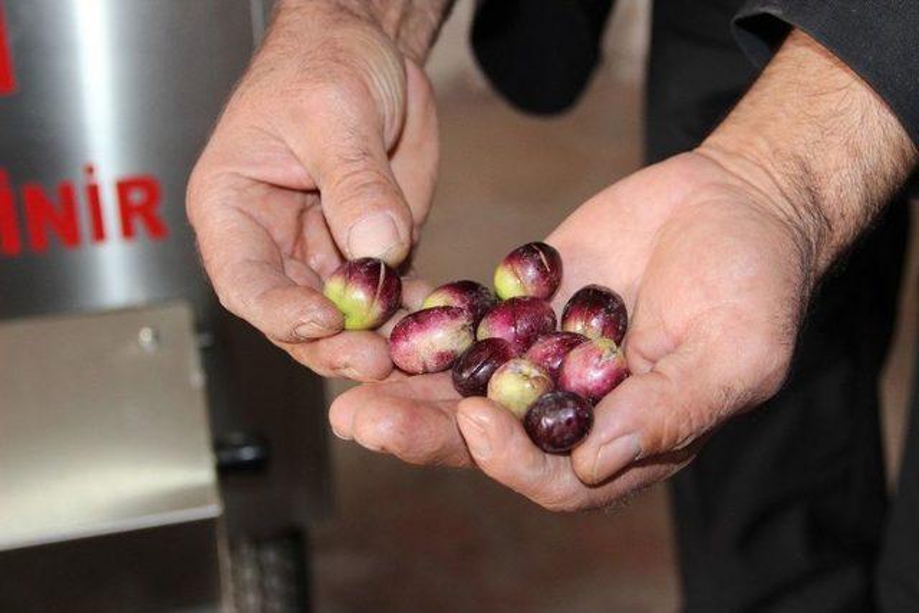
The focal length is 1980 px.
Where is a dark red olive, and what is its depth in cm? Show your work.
Position in the image: (519, 322)
Edges: (478, 329), (554, 316)
Span in pixels = √((554 - 478)² + (329 - 316)²) = 77 px
Physical span ≈ 2.2 cm
Distance = focal length × physical span / span in pixels = 1980 × 2.2 / 77 = 56.6 cm
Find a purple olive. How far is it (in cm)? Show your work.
Position in the image: (431, 339)
Edges: (389, 355), (471, 322)
Span in pixels = √((471 - 389)² + (355 - 322)²) = 88 px
Physical span ≈ 2.4 cm
Distance = focal length × physical span / span in pixels = 1980 × 2.4 / 88 = 54.0 cm
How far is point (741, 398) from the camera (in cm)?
51.4
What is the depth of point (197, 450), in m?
0.609
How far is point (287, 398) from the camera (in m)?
0.676
